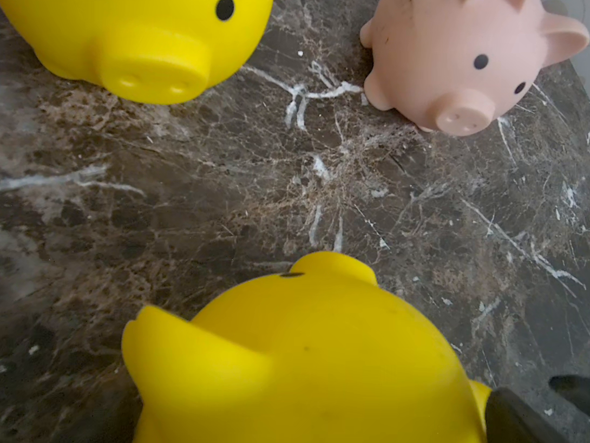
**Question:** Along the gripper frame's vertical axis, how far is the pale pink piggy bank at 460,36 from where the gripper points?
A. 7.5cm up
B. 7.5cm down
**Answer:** A

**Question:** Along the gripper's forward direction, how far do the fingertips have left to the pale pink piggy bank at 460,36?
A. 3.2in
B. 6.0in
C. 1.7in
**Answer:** B

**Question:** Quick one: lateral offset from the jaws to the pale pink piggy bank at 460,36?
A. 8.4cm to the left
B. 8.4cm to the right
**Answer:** B

